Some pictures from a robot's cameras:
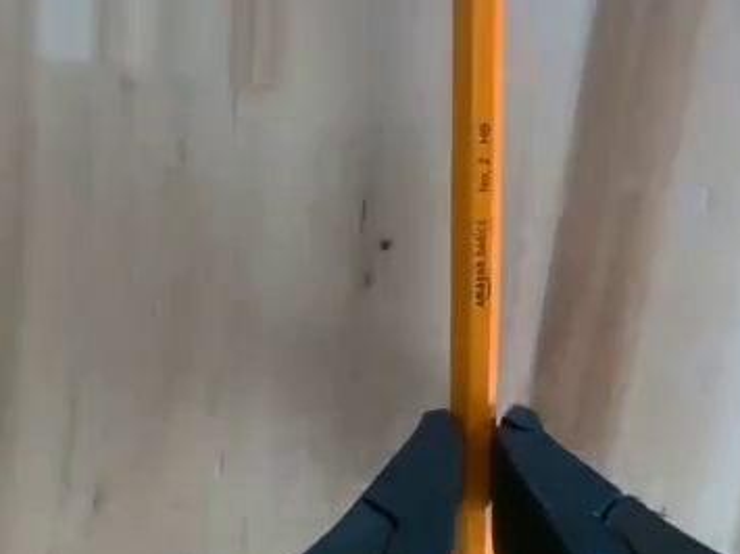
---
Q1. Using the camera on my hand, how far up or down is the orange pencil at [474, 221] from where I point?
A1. Approximately 3.7 cm up.

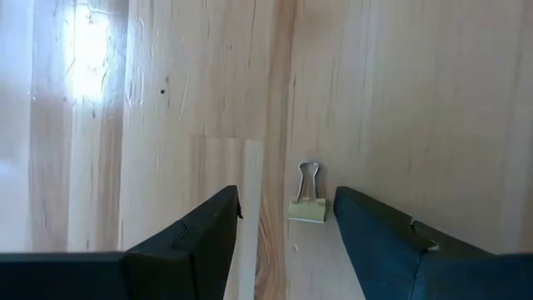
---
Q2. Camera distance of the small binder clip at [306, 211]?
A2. Roughly 11.4 cm.

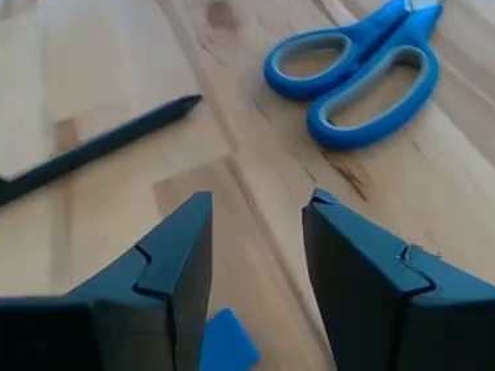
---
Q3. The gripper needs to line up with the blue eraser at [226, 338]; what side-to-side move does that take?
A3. 1.0 cm to the left, more or less.

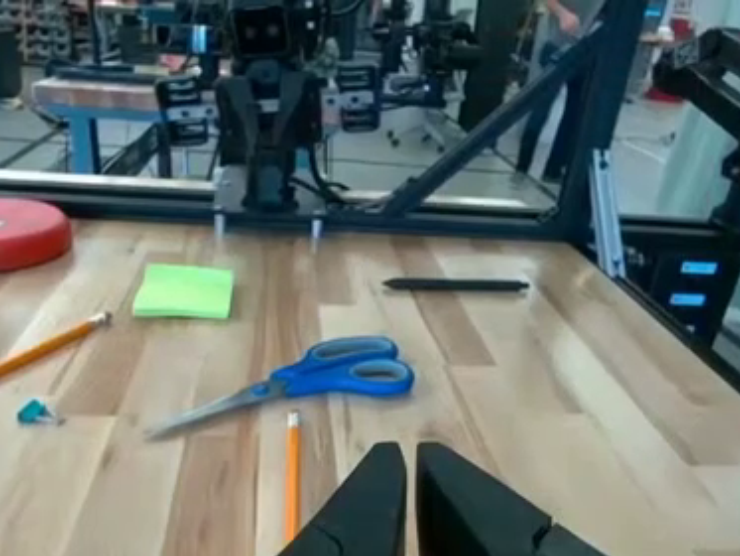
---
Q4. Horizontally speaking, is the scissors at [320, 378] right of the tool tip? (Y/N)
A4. N

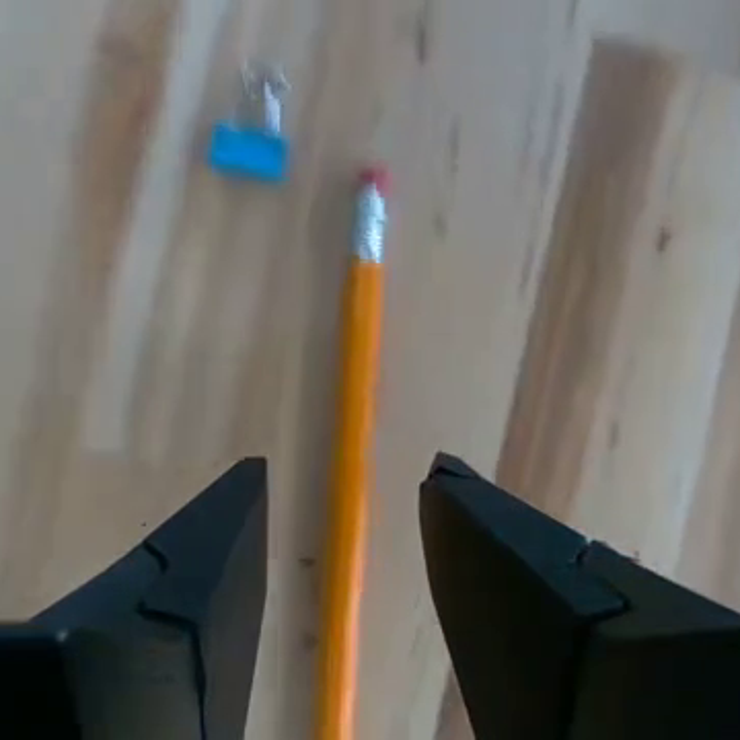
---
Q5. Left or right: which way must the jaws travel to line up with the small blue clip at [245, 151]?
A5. Left!

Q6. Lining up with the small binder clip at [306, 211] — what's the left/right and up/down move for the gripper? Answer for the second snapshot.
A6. 0.6 cm to the right and 0.7 cm down should do it.

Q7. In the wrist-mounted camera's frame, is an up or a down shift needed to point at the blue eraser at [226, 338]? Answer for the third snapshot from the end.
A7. Looks like down.

